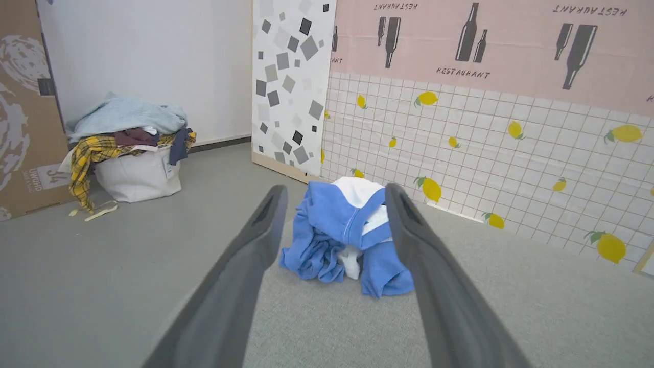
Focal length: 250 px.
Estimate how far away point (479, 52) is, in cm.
81.6
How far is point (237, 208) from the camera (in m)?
1.17
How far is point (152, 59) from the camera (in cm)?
131.4
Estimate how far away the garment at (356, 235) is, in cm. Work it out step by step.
Real size ≈ 13.1 cm
Opposite edges: (346, 275), (370, 181)
Size in the image = √((370 − 346)² + (275 − 181)²) = 97 px
Depth = focal length × real size ÷ size in the image = 250 × 13.1 ÷ 97 = 33.8 cm
